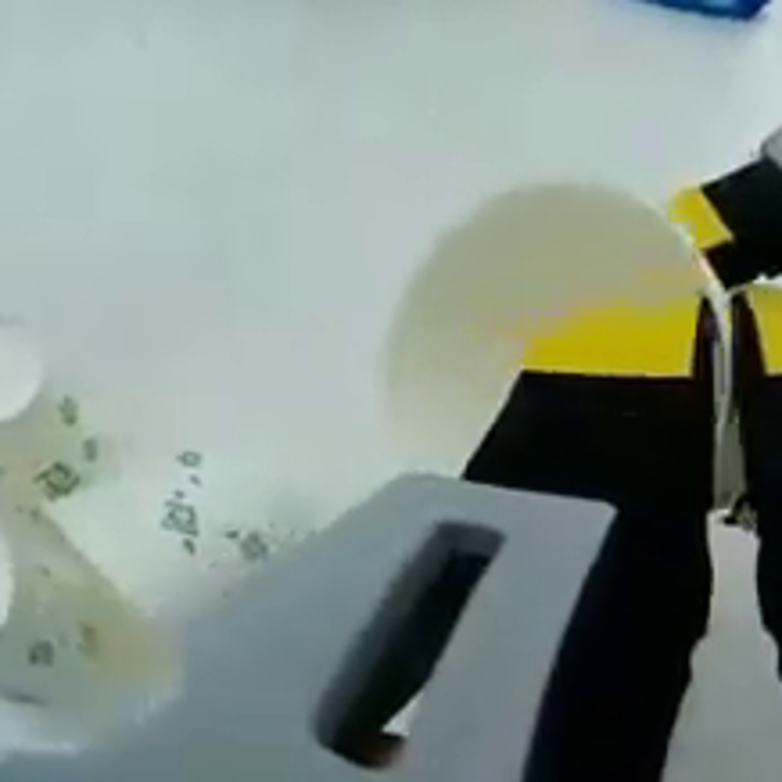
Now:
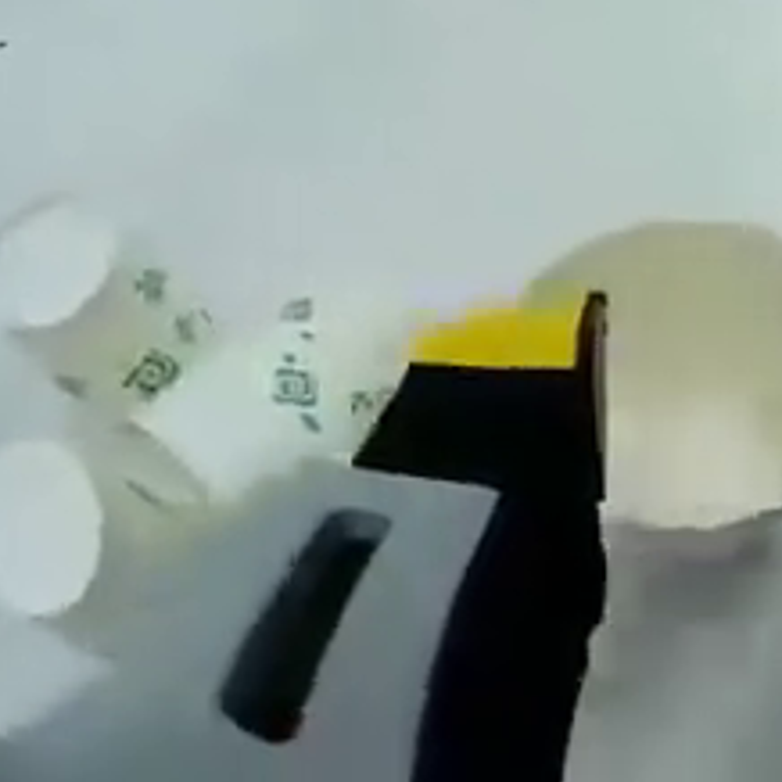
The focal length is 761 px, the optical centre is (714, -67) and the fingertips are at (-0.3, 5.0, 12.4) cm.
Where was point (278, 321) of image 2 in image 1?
[171, 462]
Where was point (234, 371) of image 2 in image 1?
[130, 494]
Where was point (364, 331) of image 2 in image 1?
[242, 487]
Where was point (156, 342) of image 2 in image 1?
[66, 455]
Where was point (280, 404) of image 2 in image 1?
[166, 528]
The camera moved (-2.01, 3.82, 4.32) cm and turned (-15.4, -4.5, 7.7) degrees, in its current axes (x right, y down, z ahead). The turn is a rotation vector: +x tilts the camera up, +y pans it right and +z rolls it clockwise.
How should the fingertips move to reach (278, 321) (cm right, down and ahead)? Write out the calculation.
Same point in image 1: (171, 462)
Lens distortion: too large to triangulate
Estimated depth ≈ 16.7 cm
Right of the camera ≈ -12.2 cm
Down from the camera ≈ 10.9 cm
Offset = (right, down, depth) − fingertips = (-12.2, 10.9, 16.7) − (-0.3, 5.0, 12.4) = (-11.9, 5.9, 4.3) cm
Would the fingertips close on that exact spot? no
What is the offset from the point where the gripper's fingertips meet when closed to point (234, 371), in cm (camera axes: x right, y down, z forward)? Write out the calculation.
Same point in image 1: (130, 494)
Lens distortion: too large to triangulate
Estimated depth ≈ 14.5 cm
Right of the camera ≈ -12.6 cm
Down from the camera ≈ 11.5 cm
Offset = (right, down, depth) − fingertips = (-12.6, 11.5, 14.5) − (-0.3, 5.0, 12.4) = (-12.3, 6.5, 2.1) cm
Would the fingertips close on that exact spot? no
